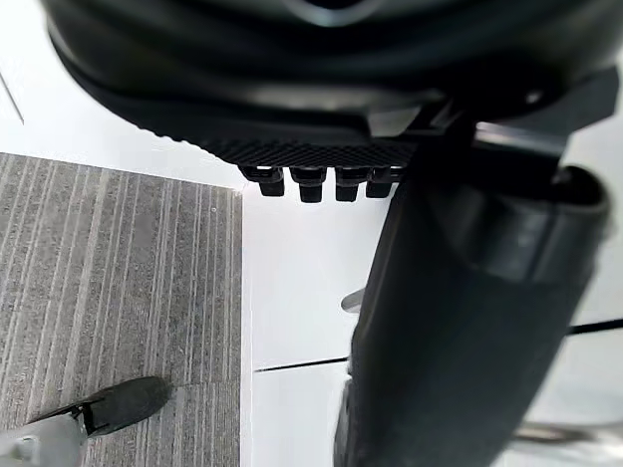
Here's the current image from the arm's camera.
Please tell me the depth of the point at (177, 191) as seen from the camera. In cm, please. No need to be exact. About 74 cm.
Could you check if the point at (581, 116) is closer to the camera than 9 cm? Yes.
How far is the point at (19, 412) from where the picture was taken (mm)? I'd estimate 472 mm.
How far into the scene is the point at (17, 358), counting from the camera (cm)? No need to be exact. Depth: 50 cm.
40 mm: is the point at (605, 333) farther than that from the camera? Yes.
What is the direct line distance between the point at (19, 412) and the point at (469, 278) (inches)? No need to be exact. Somewhere around 28 in.
